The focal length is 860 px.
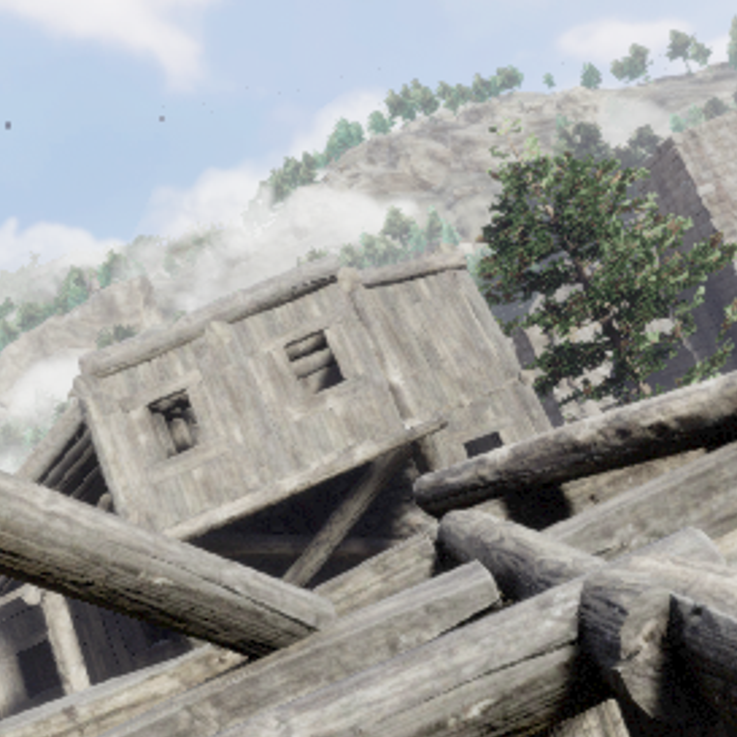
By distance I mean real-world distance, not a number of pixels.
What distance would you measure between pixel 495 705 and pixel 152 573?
215 cm

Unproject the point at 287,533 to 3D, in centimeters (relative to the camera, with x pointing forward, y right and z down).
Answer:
(1585, -139, 284)

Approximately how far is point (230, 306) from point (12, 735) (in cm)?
792

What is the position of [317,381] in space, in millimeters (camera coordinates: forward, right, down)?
(23301, -1304, 258)

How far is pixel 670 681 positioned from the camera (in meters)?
2.88

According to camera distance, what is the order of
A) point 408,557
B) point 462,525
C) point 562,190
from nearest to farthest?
1. point 462,525
2. point 408,557
3. point 562,190

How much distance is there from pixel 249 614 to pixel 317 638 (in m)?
0.40

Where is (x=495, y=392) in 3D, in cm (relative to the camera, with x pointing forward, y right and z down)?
(1617, 241, 39)

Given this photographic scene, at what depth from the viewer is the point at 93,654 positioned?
1814cm

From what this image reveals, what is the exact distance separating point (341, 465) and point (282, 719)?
33.6 feet

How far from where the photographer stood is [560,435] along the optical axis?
700 cm

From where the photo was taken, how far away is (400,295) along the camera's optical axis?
54.3 feet

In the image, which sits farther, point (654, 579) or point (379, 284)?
point (379, 284)

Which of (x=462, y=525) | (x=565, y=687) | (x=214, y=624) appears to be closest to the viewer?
(x=565, y=687)

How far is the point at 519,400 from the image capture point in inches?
640

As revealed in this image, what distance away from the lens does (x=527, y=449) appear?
7263 millimetres

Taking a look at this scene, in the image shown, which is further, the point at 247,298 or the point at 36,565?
the point at 247,298

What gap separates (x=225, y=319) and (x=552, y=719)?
1132 cm

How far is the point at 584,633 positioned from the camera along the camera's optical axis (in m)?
3.28

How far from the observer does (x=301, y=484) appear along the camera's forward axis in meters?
13.7

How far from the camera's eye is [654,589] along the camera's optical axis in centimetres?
293

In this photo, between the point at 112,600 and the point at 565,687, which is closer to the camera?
the point at 565,687

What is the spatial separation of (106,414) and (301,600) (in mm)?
9520
